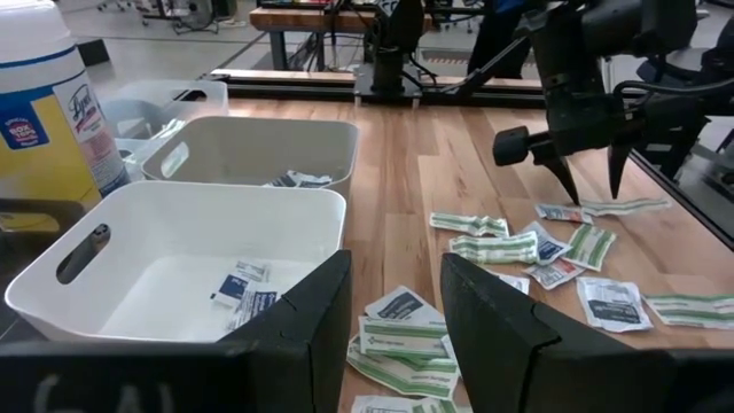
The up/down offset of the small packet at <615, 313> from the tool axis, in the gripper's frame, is 13 centimeters down.
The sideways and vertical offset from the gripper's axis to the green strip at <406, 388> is 1 centimeter right and 14 centimeters down.
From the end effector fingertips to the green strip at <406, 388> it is 17 centimeters.
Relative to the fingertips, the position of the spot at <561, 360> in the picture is lower.
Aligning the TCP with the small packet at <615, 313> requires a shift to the right.
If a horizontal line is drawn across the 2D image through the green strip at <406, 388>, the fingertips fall above it.
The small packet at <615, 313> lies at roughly 31 centimeters from the camera.
